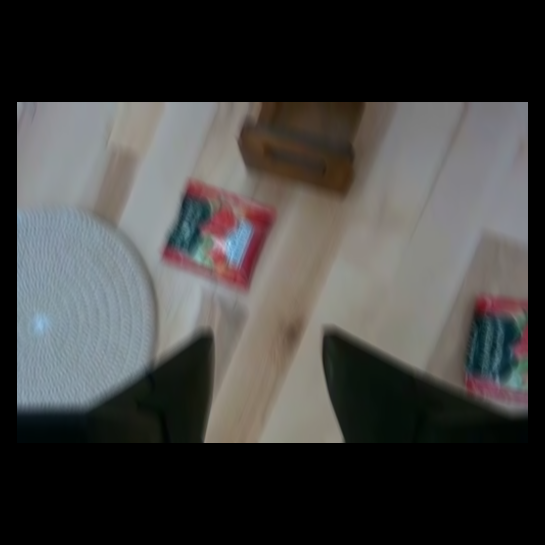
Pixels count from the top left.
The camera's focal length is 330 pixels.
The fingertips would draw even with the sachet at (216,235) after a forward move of 16 centimetres.
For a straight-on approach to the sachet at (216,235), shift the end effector 3 centimetres left and 1 centimetre up.
